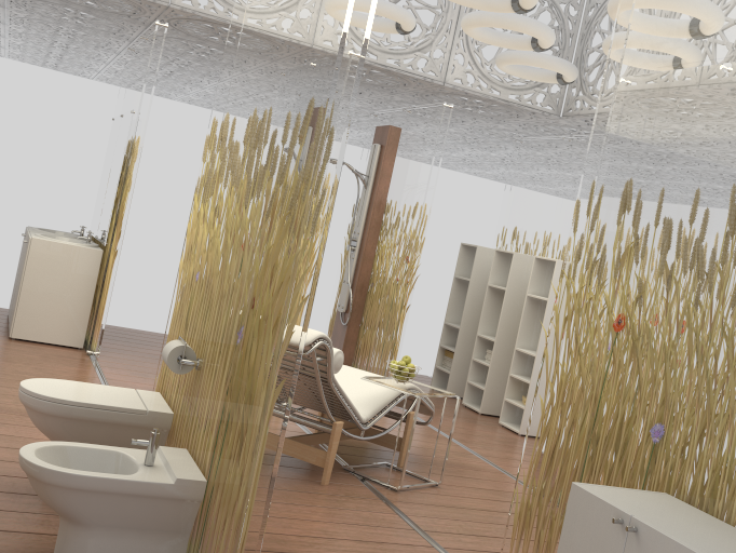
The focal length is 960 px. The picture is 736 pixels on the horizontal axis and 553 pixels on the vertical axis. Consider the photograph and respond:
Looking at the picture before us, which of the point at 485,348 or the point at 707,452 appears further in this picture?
the point at 485,348

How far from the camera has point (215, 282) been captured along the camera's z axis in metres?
3.80

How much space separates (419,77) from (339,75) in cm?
549

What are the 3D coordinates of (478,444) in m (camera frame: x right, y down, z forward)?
(0.82, 1.24, 7.12)

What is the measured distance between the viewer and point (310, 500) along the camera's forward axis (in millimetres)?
4733

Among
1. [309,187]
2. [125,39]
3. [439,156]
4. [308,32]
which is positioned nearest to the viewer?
[309,187]

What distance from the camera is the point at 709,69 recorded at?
320cm

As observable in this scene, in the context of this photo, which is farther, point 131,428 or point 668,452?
point 131,428

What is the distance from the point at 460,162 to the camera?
14.9 metres

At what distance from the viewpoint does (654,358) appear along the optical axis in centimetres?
320

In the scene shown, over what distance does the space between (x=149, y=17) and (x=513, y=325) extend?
417cm

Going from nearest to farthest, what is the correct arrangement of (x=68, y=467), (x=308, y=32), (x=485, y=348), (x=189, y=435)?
1. (x=308, y=32)
2. (x=68, y=467)
3. (x=189, y=435)
4. (x=485, y=348)

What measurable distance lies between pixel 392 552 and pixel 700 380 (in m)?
1.78

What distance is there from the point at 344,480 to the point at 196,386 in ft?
5.72

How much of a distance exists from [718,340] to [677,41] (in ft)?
3.69

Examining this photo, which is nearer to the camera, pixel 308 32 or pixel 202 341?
pixel 308 32

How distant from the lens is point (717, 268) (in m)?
3.00

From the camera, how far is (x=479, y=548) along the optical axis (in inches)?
179

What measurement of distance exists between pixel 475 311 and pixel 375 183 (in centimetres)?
156

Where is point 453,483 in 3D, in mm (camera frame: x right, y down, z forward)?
(511, 1230, 5730)

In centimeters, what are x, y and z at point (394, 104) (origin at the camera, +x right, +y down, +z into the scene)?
(28, -185, 1024)

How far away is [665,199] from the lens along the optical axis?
3290 mm

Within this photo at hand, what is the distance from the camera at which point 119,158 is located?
7658mm
